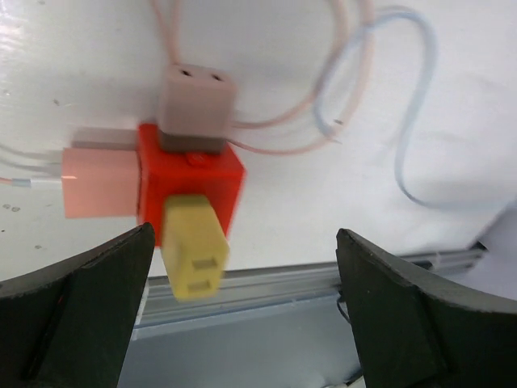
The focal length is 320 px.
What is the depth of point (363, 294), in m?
0.111
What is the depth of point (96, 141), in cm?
20.6
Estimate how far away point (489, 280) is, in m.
0.663
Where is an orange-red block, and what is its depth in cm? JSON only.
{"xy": [190, 173], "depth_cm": 17.8}
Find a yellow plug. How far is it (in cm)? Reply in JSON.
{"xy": [195, 257], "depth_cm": 15.6}
